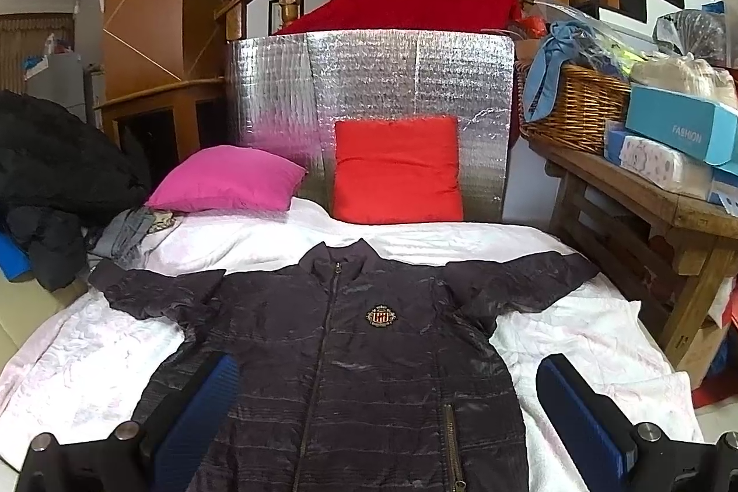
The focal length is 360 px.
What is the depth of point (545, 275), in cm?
66.5
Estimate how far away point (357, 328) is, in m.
0.55
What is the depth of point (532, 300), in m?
0.59
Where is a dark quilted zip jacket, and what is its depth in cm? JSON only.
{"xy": [343, 374], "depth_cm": 46.0}
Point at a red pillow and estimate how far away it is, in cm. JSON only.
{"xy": [399, 170], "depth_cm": 109.1}
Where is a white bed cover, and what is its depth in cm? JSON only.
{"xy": [600, 345], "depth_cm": 50.0}
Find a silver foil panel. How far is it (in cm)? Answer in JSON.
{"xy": [373, 82], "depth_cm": 111.3}
